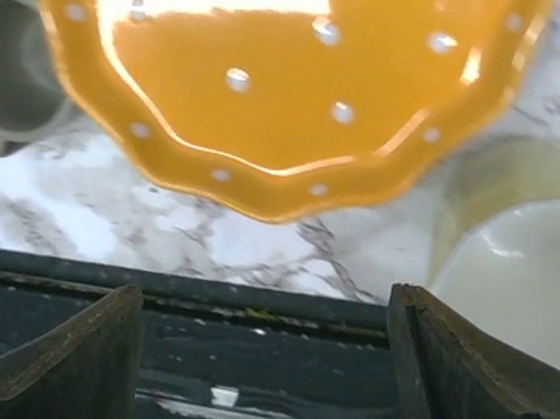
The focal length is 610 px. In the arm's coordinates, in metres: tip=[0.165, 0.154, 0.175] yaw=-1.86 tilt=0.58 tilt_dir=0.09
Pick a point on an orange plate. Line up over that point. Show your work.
Orange plate: at (290, 25)
Going straight down, the gripper lands at: (334, 196)
Offset right in the picture ≈ -0.019 m
Offset up in the picture ≈ 0.062 m
Picture right, in the arm's axes = (cos(yaw), sin(yaw)) = (cos(-1.86), sin(-1.86)) = (-0.285, -0.958)
Picture up, in the arm's axes = (-sin(yaw), cos(yaw)) = (0.958, -0.285)
Move = offset right × picture right + offset up × picture up = -0.019 × (-0.285, -0.958) + 0.062 × (0.958, -0.285) = (0.065, 0.001) m
New position = tip + move = (0.165, 0.154) + (0.065, 0.001) = (0.230, 0.155) m
Length of the move = √(0.065² + 0.001²) = 0.065 m
Lined up before moving (within 0.02 m)? 0.065 ≥ 0.02, so no
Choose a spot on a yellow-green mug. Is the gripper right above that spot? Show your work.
Yellow-green mug: at (554, 258)
Going straight down, the gripper lands at: (334, 196)
Offset right in the picture ≈ 0.097 m
Offset up in the picture ≈ -0.049 m
Picture right, in the arm's axes = (cos(yaw), sin(yaw)) = (cos(-1.86), sin(-1.86)) = (-0.285, -0.958)
Picture up, in the arm's axes = (-sin(yaw), cos(yaw)) = (0.958, -0.285)
Move = offset right × picture right + offset up × picture up = 0.097 × (-0.285, -0.958) + (-0.049) × (0.958, -0.285) = (-0.075, -0.079) m
New position = tip + move = (0.165, 0.154) + (-0.075, -0.079) = (0.090, 0.075) m
Length of the move = √((-0.075)² + (-0.079)²) = 0.109 m
Lined up (within 0.02 m)? 0.109 ≥ 0.02, so no
